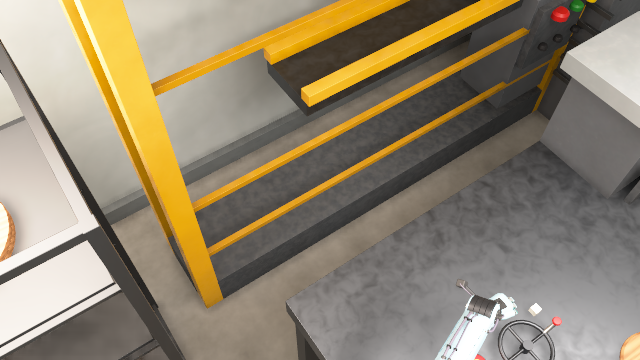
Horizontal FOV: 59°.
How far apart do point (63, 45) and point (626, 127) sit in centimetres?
226.3

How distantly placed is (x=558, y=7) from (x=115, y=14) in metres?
2.319

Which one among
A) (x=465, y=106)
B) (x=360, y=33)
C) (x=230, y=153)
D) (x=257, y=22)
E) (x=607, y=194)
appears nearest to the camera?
(x=607, y=194)

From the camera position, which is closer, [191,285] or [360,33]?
[360,33]

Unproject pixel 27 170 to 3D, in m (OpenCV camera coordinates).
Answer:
(-0.826, -0.027, 1.597)

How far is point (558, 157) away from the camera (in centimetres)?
248.0

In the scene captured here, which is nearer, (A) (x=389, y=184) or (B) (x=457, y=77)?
(A) (x=389, y=184)

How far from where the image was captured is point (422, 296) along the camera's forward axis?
2.105 meters

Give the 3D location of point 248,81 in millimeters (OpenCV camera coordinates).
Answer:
(-404, -556, 3190)

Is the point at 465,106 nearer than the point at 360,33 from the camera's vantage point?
No

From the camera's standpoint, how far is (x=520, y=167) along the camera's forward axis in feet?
8.031

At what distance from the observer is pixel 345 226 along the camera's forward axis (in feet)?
10.794

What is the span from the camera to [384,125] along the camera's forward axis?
3.443 meters

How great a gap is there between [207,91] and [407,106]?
49.22 inches

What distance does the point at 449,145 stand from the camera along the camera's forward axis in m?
3.367

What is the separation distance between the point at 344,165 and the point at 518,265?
4.337 ft

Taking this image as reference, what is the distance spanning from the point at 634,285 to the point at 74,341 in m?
1.984

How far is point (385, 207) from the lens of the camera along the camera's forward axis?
3.366 m

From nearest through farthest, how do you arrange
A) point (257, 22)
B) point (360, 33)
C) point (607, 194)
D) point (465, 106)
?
point (607, 194) → point (360, 33) → point (257, 22) → point (465, 106)

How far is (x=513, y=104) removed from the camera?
354.7 centimetres

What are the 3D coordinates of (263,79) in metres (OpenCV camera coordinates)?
(-0.325, -0.578, 3.252)

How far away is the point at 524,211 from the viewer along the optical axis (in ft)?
7.611

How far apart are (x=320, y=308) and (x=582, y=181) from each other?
49.36 inches
